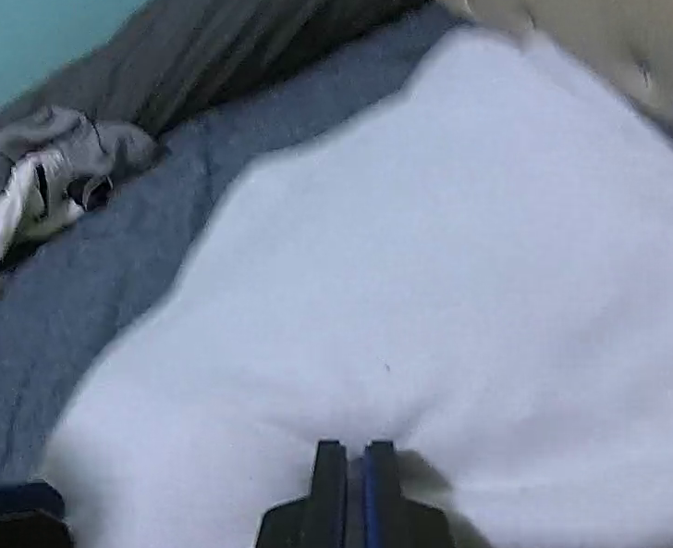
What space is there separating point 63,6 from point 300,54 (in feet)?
1.932

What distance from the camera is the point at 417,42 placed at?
2.527 feet

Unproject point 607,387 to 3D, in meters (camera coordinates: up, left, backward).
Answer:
(-0.027, -0.066, -0.127)

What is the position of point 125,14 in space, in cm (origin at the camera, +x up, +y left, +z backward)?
(57.1, 46.2, -110.3)

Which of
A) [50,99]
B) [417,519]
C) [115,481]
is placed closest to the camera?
[417,519]

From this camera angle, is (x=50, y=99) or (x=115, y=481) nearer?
(x=115, y=481)

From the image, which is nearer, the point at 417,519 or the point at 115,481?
the point at 417,519

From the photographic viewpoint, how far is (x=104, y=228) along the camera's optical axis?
2.498ft

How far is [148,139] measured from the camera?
0.888 m

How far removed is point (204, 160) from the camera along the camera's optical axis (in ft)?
2.572

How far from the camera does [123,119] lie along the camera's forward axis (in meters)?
0.910

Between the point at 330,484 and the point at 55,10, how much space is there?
1285mm

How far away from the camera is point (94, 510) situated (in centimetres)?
15.2

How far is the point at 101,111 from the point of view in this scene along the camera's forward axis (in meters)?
0.913

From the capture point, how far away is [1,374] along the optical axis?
0.571 metres

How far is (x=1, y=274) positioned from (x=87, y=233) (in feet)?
0.540

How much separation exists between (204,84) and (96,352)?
558mm

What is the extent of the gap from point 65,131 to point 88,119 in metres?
0.046

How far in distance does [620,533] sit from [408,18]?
36.17 inches

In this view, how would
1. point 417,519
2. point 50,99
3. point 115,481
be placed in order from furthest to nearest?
1. point 50,99
2. point 115,481
3. point 417,519

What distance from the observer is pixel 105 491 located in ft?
0.512

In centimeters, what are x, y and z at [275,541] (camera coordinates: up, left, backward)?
(-4.4, 1.0, -8.6)
